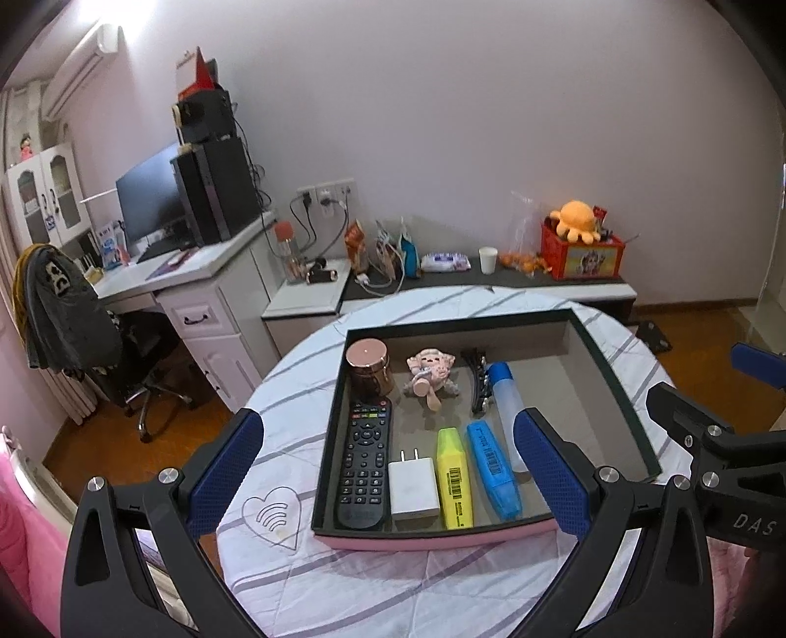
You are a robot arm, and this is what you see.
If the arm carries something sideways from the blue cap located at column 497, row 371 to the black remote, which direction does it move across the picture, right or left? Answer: Left.
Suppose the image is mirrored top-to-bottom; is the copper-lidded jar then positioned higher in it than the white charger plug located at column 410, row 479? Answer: No.
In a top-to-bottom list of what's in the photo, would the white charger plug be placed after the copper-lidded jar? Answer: Yes.
